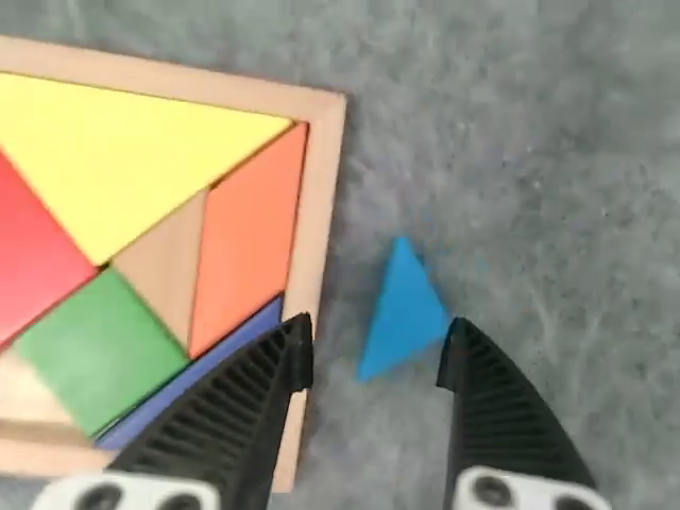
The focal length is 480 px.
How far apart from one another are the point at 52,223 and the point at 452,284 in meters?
0.12

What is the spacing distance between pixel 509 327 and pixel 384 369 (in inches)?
1.72

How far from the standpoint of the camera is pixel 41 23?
0.14m

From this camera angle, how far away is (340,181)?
0.502 ft

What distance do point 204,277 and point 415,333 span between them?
66 mm

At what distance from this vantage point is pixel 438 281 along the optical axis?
0.16 metres

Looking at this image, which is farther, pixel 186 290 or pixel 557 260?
pixel 557 260

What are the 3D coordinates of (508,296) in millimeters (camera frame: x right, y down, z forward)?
(57, 16, 159)

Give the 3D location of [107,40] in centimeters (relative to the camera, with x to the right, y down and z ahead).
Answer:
(-6.8, -6.2, 14.5)

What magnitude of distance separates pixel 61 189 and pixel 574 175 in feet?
0.51

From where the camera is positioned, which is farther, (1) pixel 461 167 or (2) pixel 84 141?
(1) pixel 461 167

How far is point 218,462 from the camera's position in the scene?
81 millimetres

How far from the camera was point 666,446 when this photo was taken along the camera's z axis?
16.5 cm

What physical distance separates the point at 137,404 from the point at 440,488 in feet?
0.33

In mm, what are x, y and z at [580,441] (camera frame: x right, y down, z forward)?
(83, 65, 163)

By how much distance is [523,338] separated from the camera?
0.16 metres

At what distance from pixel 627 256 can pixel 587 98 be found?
0.177 ft

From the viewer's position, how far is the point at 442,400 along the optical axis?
0.16 meters

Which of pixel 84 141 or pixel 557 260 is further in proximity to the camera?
pixel 557 260

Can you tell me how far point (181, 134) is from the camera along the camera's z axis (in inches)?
5.43

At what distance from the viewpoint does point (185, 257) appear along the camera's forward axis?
139mm
